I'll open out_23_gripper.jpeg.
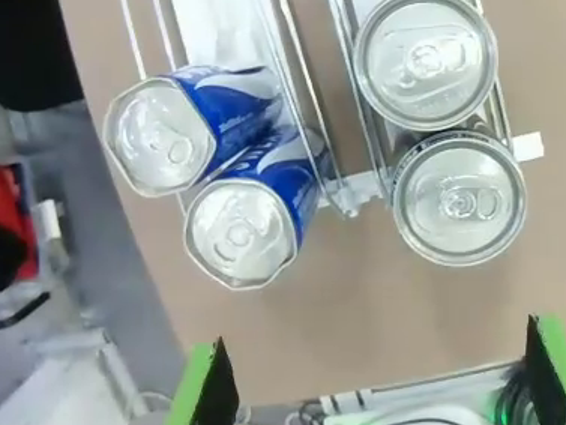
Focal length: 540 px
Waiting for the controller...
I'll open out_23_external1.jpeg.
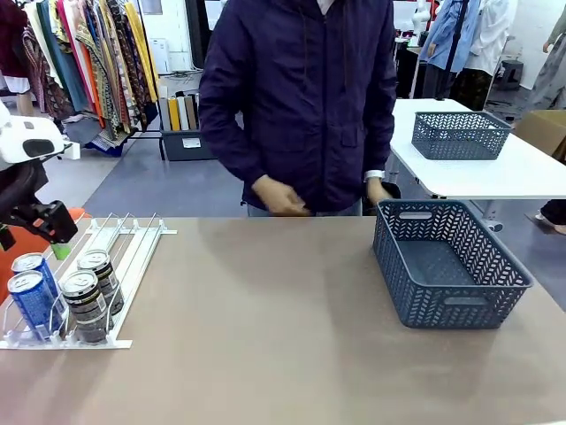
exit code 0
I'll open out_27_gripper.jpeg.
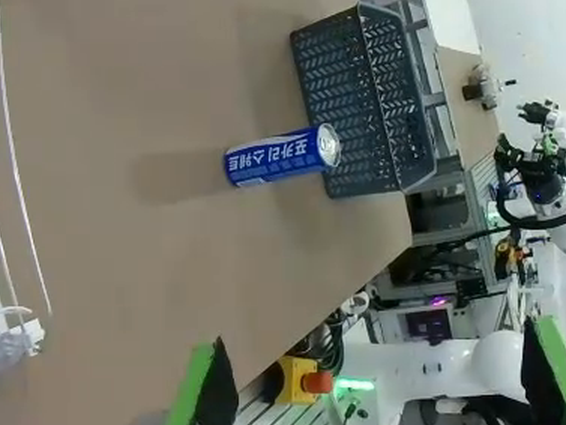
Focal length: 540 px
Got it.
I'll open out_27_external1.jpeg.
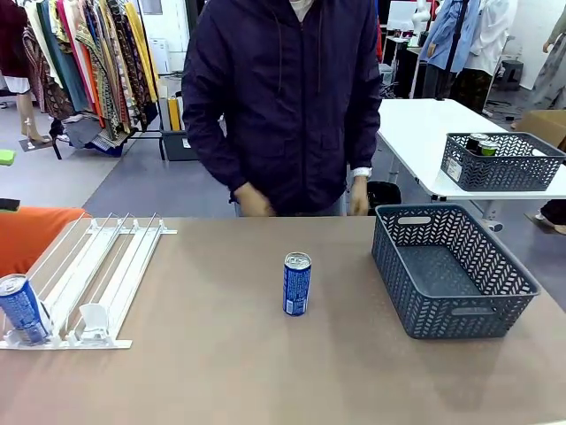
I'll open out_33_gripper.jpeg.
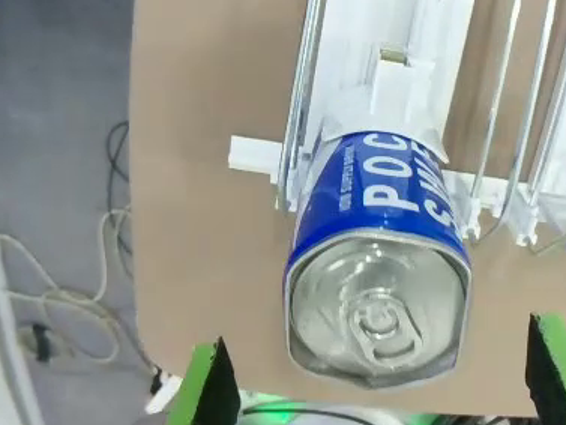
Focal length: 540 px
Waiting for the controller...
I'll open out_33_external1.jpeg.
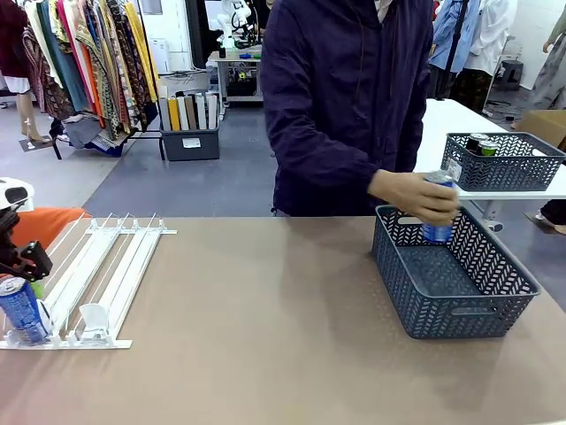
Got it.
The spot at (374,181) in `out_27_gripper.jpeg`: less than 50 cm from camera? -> no
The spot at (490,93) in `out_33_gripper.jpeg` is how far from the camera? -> The camera is 24 cm from the spot at (490,93) in `out_33_gripper.jpeg`.
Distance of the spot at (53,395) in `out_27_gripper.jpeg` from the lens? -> That's 41 cm.
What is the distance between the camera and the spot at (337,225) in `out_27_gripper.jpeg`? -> Maybe 88 cm.
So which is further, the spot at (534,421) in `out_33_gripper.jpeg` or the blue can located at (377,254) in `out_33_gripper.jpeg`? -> It's the spot at (534,421) in `out_33_gripper.jpeg`.
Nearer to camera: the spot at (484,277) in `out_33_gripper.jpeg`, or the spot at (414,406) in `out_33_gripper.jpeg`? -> The spot at (484,277) in `out_33_gripper.jpeg`, I think.
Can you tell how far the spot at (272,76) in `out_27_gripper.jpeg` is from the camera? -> It's roughly 78 cm from the lens.
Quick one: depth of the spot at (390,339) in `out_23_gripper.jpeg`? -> Maybe 40 cm.
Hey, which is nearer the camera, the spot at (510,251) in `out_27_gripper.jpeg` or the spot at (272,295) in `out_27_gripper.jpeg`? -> It's the spot at (272,295) in `out_27_gripper.jpeg`.
